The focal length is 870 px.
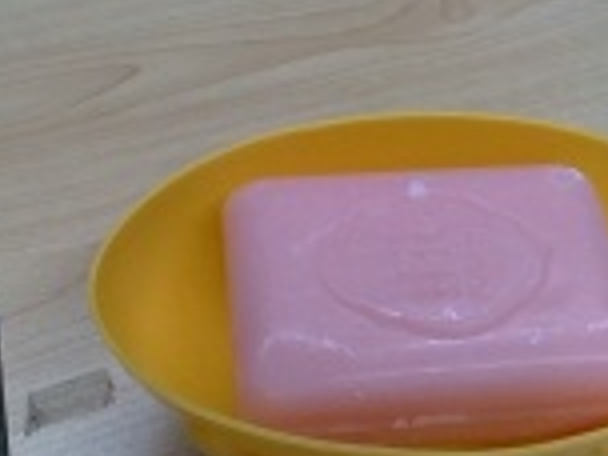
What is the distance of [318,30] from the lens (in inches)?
11.07

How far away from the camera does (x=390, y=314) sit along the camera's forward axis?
157mm

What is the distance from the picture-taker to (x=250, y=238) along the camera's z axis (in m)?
0.168

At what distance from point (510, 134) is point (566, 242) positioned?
30mm

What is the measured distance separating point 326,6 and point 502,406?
0.171 meters

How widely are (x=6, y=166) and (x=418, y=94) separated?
123 mm

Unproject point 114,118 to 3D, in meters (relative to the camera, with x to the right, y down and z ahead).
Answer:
(-0.056, -0.032, 0.254)

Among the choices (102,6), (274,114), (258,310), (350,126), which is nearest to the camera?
(258,310)

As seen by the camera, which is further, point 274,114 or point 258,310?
point 274,114

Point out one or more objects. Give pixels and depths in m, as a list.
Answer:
- yellow oval dish (154, 286): 0.172 m

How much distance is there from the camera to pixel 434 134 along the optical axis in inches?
7.34

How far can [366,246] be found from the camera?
0.546ft

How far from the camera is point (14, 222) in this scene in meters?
0.229

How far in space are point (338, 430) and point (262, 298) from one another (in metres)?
0.028

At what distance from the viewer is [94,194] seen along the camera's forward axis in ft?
0.778

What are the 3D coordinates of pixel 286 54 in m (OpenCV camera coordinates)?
(-0.006, -0.053, 0.274)

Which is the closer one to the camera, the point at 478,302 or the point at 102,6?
the point at 478,302

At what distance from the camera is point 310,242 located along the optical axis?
0.545 ft
